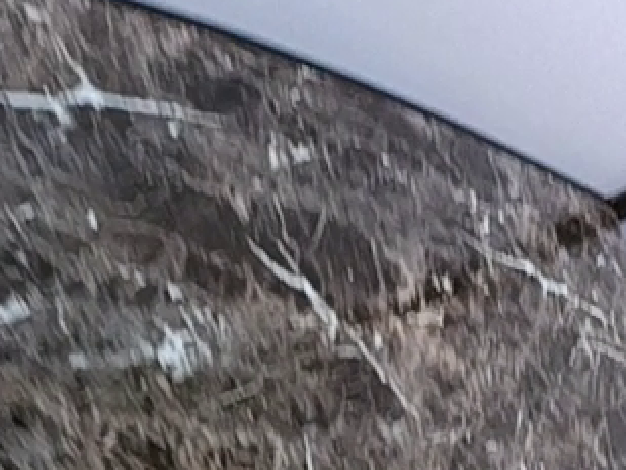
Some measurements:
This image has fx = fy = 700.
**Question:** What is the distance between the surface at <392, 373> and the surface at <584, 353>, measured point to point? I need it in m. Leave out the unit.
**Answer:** 0.310

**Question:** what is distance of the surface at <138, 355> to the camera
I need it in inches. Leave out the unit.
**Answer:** 13.5

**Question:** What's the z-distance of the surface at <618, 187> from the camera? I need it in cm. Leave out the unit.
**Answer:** 93.5

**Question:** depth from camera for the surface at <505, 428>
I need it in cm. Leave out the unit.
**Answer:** 53.0

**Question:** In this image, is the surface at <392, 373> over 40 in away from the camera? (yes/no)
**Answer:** no

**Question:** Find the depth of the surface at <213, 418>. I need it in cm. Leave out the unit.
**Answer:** 35.7

